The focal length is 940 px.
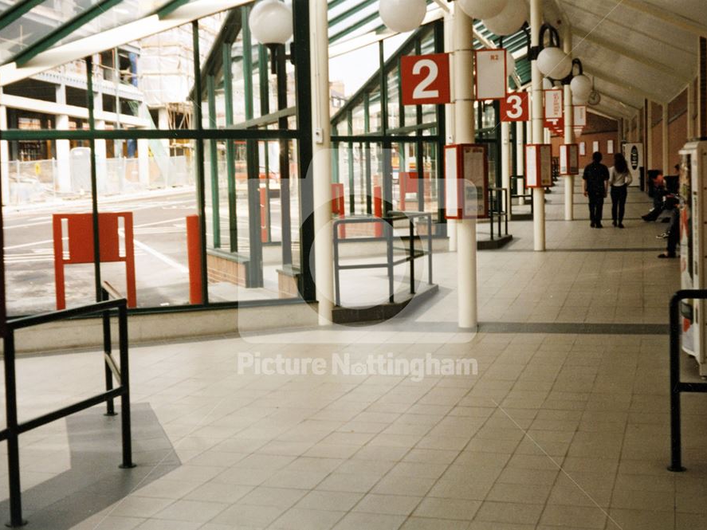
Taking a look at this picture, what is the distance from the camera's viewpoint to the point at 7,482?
5.23 meters

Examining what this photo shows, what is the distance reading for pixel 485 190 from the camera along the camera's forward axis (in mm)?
9166

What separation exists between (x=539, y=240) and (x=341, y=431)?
1116 cm

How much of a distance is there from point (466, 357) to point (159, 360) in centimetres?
276

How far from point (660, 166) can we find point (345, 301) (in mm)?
26160

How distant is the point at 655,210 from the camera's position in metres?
21.6

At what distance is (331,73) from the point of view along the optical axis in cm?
1639

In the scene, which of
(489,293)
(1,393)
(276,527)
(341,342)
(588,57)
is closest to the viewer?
(276,527)

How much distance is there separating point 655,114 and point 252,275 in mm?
27907

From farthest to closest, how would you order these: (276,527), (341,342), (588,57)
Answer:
(588,57)
(341,342)
(276,527)

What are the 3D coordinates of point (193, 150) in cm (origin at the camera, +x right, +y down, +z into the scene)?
(-167, -120, 980)

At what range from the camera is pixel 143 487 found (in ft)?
16.4

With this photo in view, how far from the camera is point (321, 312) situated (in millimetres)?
9963

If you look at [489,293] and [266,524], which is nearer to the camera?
[266,524]

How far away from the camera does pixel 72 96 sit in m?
9.22

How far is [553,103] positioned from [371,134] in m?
3.36

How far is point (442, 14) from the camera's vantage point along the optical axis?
1668cm

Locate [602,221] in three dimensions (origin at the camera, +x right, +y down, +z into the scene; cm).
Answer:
(617, -107, 2321)

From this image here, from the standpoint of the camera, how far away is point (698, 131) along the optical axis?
726 inches

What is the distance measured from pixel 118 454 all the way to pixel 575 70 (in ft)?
89.8

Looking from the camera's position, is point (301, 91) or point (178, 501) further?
point (301, 91)

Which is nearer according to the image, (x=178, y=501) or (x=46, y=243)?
(x=178, y=501)

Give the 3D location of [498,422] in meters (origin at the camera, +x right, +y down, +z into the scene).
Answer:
(0.93, 1.01, 6.03)
